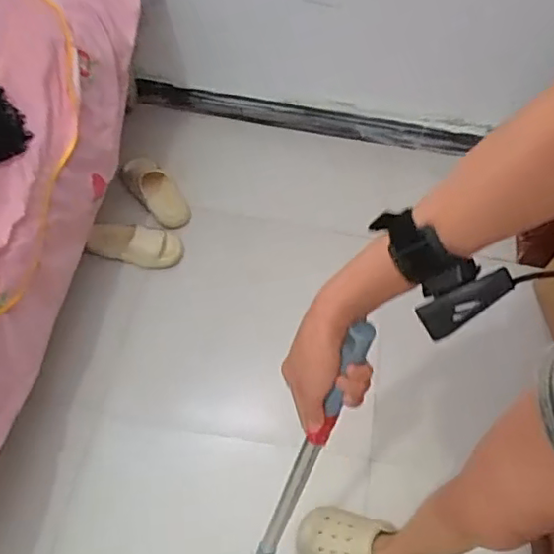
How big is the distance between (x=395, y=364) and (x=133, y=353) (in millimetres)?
654

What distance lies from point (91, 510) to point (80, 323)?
17.39 inches

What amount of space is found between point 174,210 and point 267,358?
0.467 metres

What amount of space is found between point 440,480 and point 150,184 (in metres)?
1.022

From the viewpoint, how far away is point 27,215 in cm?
101.1

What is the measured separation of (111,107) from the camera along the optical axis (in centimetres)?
125.6

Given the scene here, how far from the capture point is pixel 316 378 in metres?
0.471

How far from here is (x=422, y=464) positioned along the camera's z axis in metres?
1.189

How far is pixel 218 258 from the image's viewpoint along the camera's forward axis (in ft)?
5.037

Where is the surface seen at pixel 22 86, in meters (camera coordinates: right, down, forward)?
(-0.479, -0.358, 1.073)

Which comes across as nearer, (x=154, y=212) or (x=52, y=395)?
(x=52, y=395)

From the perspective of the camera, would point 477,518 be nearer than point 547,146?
No

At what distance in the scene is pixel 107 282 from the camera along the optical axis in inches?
57.20

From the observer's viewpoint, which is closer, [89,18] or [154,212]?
[89,18]

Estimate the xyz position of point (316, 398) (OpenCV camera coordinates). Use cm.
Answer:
(3.4, 10.2, 48.0)

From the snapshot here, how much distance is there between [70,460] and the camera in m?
1.322

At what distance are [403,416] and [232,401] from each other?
432 mm

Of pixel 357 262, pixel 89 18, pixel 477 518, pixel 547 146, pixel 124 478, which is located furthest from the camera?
pixel 124 478

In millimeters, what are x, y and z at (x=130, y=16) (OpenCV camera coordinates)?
(-323, -576, 1262)

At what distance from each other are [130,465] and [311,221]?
792 millimetres

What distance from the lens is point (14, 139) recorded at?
3.582ft

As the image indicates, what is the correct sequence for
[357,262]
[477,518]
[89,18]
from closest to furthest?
[357,262] → [477,518] → [89,18]

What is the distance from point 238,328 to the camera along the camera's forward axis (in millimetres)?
1529
